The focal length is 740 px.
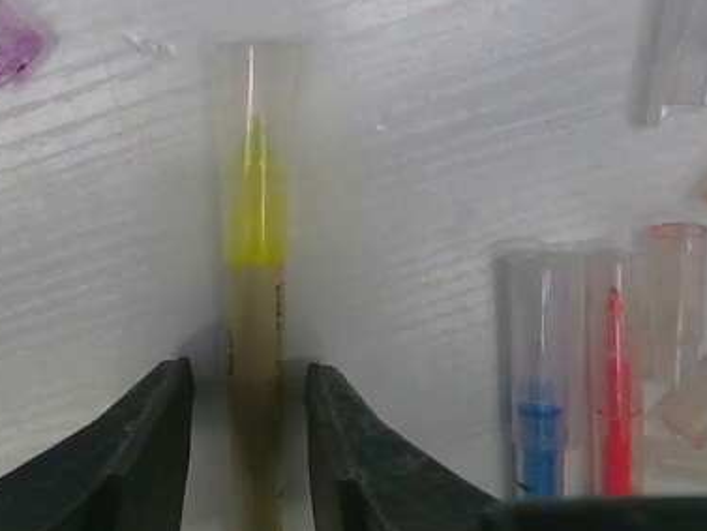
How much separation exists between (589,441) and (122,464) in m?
0.106

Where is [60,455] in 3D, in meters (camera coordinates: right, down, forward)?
(-0.038, 0.025, 0.091)

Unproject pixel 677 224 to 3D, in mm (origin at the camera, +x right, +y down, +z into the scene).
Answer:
(63, -8, 149)

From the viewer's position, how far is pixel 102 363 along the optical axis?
14.3cm

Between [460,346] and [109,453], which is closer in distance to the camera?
[109,453]

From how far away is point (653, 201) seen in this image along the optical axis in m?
0.148

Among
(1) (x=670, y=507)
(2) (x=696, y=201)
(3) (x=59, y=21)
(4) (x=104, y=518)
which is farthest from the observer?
(2) (x=696, y=201)

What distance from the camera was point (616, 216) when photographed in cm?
14.7

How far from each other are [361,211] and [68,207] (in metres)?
0.055

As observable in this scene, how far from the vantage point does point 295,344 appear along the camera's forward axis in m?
0.147

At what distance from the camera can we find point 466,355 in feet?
0.497

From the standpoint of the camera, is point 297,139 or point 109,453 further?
point 297,139

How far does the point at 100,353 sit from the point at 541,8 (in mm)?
105

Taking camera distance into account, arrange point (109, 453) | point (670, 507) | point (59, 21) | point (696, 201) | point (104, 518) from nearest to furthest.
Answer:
point (670, 507) → point (104, 518) → point (109, 453) → point (59, 21) → point (696, 201)

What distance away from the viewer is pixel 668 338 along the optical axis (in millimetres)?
155

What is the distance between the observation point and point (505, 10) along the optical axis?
13.5 centimetres

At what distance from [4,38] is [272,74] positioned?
0.046 meters

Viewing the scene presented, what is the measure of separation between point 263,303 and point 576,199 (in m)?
0.063

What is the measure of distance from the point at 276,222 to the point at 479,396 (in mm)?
56

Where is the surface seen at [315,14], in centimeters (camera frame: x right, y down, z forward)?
(-0.7, -4.4, 13.1)

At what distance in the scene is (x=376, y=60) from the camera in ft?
0.440

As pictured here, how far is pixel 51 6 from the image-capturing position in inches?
4.91

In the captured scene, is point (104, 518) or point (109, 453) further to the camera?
point (109, 453)
